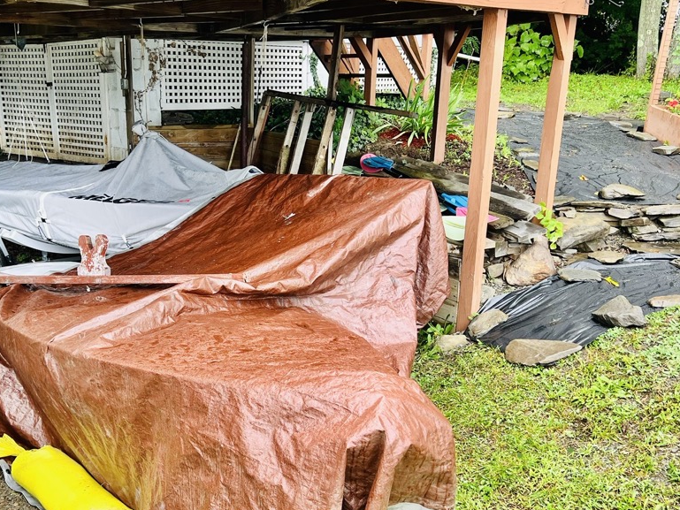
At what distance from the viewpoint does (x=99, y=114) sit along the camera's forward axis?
29.0 ft

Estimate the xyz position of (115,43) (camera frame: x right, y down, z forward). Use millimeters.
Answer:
(-2771, -2599, 8494)

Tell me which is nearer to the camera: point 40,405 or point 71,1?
point 40,405

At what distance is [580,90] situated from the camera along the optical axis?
13.7 m

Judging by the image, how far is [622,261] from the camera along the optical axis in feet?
20.4

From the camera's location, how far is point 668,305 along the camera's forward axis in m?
5.32

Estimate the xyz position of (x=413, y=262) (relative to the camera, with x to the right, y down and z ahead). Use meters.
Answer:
(0.46, 0.06, 4.55)

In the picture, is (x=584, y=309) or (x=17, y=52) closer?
(x=584, y=309)

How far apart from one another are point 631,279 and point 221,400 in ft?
13.9

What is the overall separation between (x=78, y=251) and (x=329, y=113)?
109 inches

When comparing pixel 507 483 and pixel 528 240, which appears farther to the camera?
pixel 528 240

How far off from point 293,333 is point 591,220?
3969mm

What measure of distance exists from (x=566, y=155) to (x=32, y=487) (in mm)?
6804

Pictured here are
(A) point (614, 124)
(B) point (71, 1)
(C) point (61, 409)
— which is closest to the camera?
(C) point (61, 409)

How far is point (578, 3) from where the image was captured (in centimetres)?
556

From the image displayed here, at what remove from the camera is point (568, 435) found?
4141 mm

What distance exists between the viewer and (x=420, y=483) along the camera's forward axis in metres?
2.61

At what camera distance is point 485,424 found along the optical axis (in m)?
4.25

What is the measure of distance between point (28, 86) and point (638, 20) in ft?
43.8

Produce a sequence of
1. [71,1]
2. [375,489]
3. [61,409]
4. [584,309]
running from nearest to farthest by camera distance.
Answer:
[375,489]
[61,409]
[71,1]
[584,309]

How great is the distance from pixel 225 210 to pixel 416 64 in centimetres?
651

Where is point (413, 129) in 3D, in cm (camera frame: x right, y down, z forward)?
(91, -159, 911)

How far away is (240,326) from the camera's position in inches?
138
